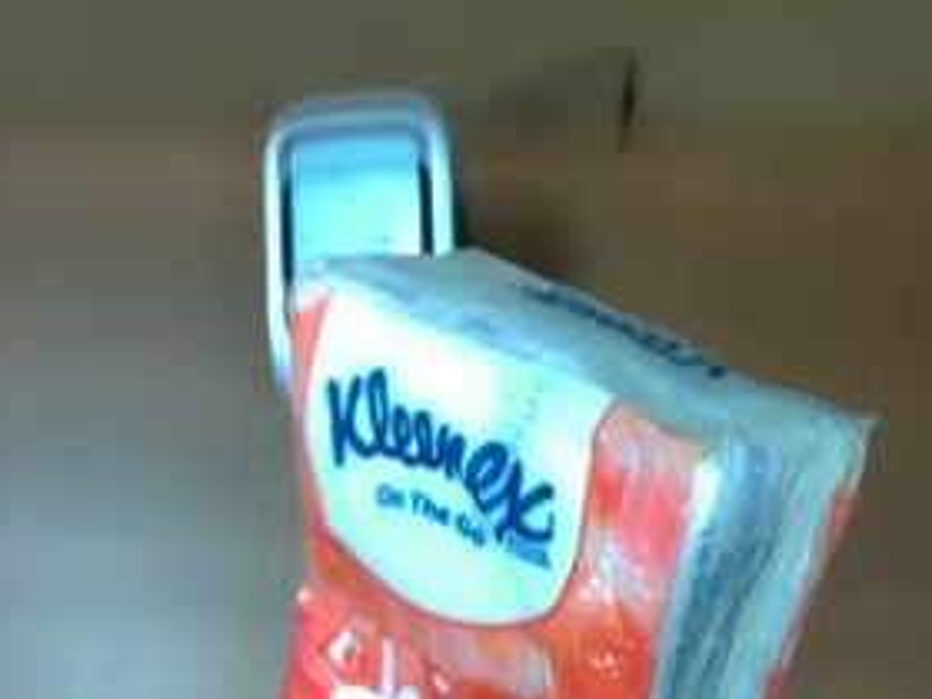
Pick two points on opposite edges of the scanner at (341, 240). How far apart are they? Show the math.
Physical size ≈ 9.2 cm
Edge pixels: (264, 244), (460, 236)
Size in the image = √((460 - 264)² + (244 - 236)²) = 196 px
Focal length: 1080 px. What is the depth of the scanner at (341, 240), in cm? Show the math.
Depth = focal length · physical size / size in the image = 1080 · 9.2 / 196 = 50.7 cm
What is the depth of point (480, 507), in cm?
9.5
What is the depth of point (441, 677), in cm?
10.3
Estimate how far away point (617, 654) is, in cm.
8.7
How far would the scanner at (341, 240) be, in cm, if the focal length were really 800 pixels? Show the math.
Depth = focal length · physical size / size in the image = 800 · 9.2 / 196 = 37.6 cm
